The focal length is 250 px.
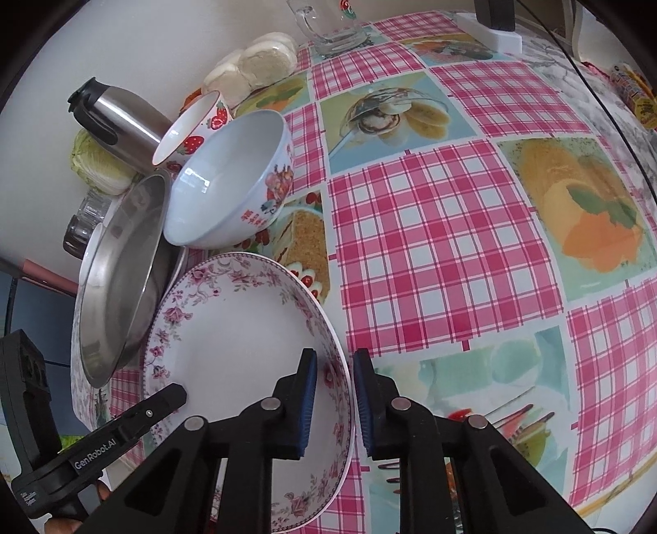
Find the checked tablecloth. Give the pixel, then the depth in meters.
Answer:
(431,246), 0.129 meters

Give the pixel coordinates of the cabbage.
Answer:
[98,164]

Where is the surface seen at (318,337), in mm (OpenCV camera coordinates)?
(-8, 26, 133)

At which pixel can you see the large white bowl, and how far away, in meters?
(230, 180), 0.178 meters

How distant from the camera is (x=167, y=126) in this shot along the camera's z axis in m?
0.340

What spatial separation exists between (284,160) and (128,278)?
0.237 metres

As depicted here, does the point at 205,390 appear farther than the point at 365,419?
Yes

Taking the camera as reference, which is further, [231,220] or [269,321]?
[269,321]

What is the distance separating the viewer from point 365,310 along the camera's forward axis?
0.440 feet

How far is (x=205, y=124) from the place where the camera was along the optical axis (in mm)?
184

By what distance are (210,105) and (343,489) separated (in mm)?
391

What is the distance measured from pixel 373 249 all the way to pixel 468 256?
54mm

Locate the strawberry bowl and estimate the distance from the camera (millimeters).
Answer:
(192, 131), 179 millimeters

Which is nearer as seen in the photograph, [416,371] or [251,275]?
[416,371]

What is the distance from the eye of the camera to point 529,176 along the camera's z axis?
111mm

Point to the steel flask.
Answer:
(110, 110)

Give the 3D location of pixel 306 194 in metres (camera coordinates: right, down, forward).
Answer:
(-0.020, -0.069, 0.174)

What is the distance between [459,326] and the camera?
0.113m

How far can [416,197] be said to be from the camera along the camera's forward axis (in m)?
0.139

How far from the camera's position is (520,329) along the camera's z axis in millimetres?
99

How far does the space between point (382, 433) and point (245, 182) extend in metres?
0.182

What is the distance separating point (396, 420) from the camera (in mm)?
71
